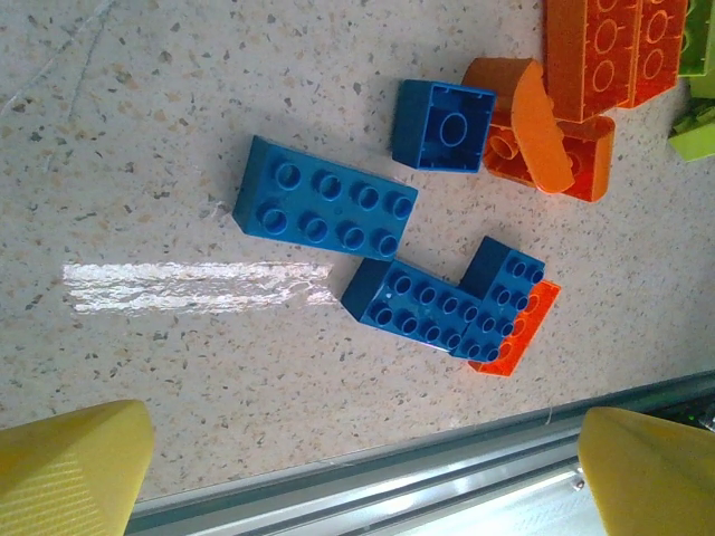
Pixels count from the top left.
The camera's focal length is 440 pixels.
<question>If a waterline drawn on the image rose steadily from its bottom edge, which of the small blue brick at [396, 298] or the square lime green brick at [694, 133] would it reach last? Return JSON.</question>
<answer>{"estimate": "the square lime green brick"}</answer>
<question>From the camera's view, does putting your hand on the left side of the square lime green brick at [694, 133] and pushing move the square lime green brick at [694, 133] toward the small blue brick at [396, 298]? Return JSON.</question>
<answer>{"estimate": "no"}</answer>
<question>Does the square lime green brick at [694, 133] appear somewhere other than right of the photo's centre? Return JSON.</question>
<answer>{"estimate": "no"}</answer>
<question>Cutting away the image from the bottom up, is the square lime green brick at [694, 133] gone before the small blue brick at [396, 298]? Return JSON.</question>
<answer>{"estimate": "no"}</answer>
